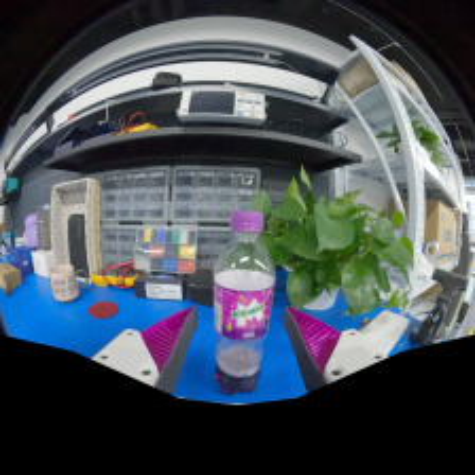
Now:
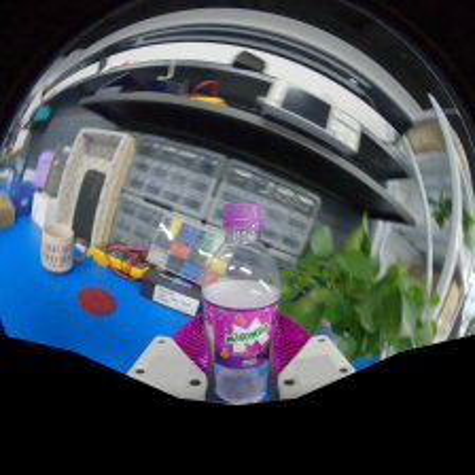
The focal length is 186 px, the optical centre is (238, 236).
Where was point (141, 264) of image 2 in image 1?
[131, 273]
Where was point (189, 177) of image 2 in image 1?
[147, 192]
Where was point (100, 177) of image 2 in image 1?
[81, 217]
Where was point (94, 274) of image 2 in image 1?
[97, 294]
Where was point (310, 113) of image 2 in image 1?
[217, 106]
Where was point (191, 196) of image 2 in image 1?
[154, 206]
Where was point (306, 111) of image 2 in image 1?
[213, 106]
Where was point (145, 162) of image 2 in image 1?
[111, 193]
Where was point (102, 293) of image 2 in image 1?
[107, 304]
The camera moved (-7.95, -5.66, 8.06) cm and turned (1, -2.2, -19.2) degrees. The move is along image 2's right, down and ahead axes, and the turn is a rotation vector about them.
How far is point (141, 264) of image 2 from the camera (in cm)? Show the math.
Match in image 1: (131, 273)
Lens distortion: too large to triangulate
Depth ~ 42.9 cm
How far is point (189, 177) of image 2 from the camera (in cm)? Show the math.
Match in image 1: (147, 192)
Lens distortion: too large to triangulate
Depth ~ 46.7 cm
